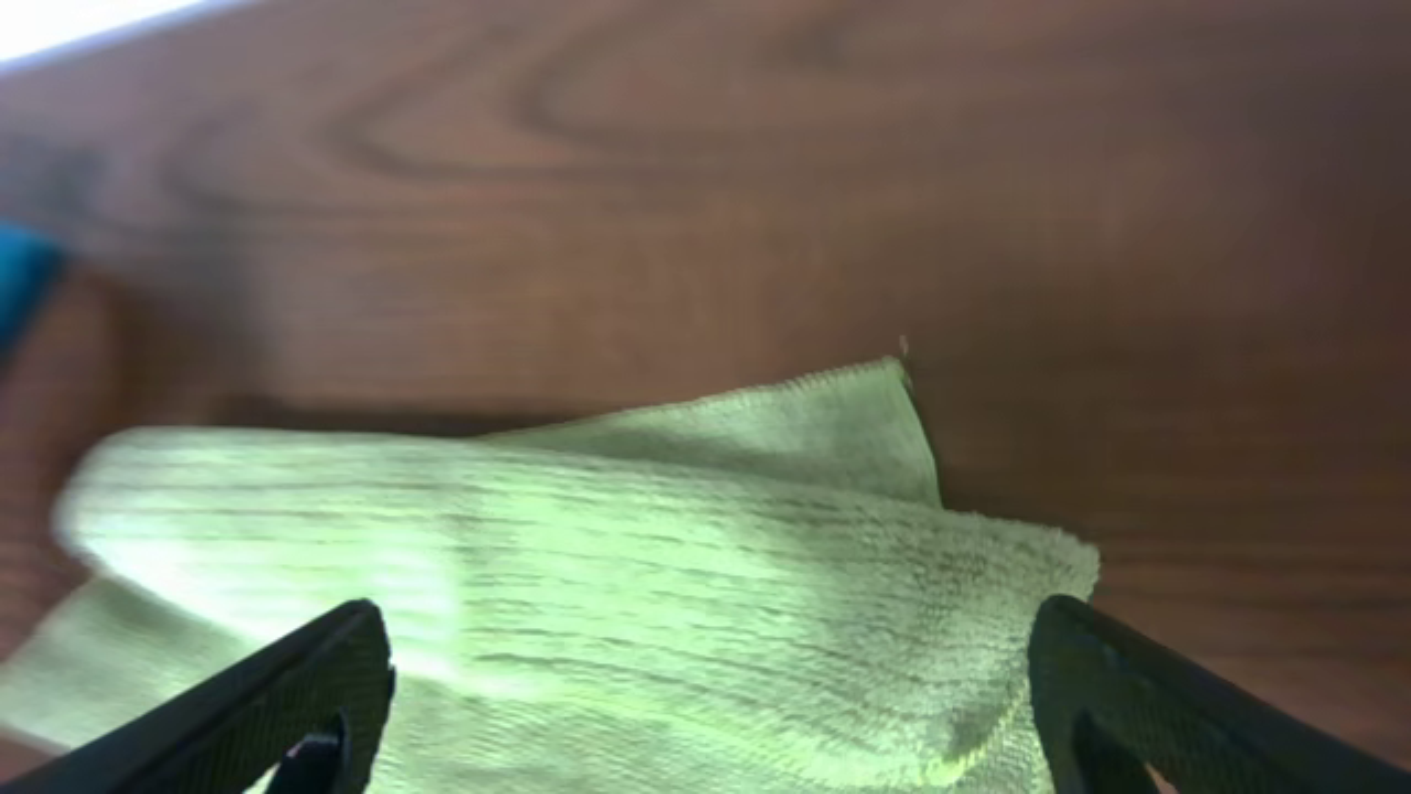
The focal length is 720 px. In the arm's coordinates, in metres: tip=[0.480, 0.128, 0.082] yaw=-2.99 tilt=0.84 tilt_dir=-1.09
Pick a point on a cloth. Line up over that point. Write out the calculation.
Cloth: pixel (702, 609)
Going straight down, the gripper lands at: (822, 655)
Error right in the picture ~ -0.030 m
Error up in the picture ~ 0.011 m
Picture right, in the arm's axes = (cos(yaw), sin(yaw)) = (cos(-2.99), sin(-2.99)) = (-0.989, -0.151)
Picture up, in the arm's axes = (-sin(yaw), cos(yaw)) = (0.151, -0.989)
Move = error right * picture right + error up * picture up = -0.030 * (-0.989, -0.151) + 0.011 * (0.151, -0.989) = (0.031, -0.006) m
Target = tip + move = (0.480, 0.128) + (0.031, -0.006) = (0.511, 0.122) m
Length of the move = sqrt(0.031**2 + (-0.006)**2) = 0.032 m
Lined up already (within 0.02 m)? 0.032 >= 0.02, so no
